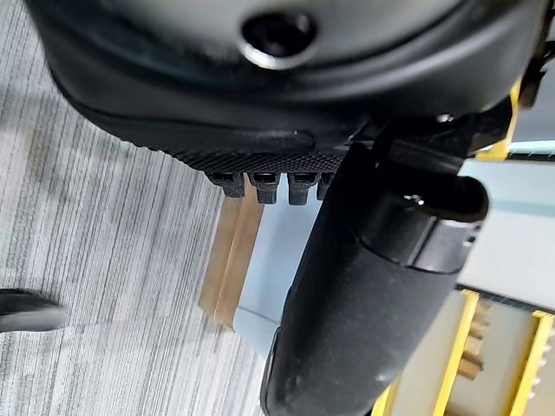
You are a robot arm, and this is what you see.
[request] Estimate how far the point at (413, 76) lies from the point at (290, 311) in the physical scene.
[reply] Somewhere around 62 mm.
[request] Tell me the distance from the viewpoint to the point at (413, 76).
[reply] Around 47 mm.
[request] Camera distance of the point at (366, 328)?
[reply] Looks like 63 mm.
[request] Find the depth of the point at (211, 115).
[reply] Roughly 57 mm.
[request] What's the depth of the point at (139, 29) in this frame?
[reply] Depth: 45 mm.
